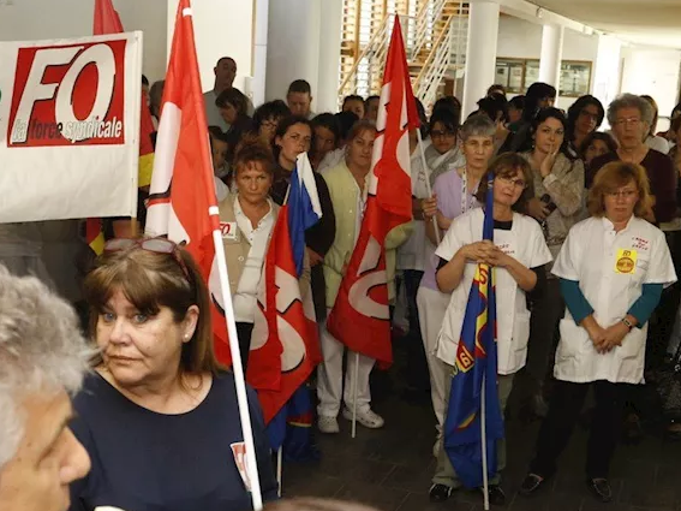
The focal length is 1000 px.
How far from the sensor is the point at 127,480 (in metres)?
2.04

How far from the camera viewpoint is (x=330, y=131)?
7168 millimetres

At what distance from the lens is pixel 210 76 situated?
12.1 m

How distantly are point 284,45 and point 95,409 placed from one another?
810cm

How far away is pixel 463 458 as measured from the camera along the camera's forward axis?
5129 mm

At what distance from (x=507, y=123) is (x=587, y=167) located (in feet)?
7.18

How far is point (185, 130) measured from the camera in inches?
137

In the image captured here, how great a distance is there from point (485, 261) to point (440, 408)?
963 millimetres

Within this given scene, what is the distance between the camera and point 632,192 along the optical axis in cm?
498

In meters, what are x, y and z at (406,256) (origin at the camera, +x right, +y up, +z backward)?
(0.44, -0.01, -6.74)

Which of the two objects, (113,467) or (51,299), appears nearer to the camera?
(51,299)

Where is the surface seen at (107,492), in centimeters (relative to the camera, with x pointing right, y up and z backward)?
(-48, -49, -202)

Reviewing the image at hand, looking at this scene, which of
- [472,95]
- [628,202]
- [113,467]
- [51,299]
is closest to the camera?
[51,299]

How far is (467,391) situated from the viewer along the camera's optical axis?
16.4ft

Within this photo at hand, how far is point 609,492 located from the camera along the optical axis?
538cm

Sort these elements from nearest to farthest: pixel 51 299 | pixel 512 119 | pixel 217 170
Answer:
pixel 51 299, pixel 217 170, pixel 512 119

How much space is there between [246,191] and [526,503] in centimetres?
219

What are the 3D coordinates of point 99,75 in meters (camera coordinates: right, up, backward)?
(-1.23, 0.91, -5.06)

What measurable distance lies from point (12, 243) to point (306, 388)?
2.78 m

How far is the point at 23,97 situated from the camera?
5023 mm

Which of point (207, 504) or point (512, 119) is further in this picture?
point (512, 119)

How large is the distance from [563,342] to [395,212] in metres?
1.34

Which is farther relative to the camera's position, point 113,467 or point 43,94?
point 43,94
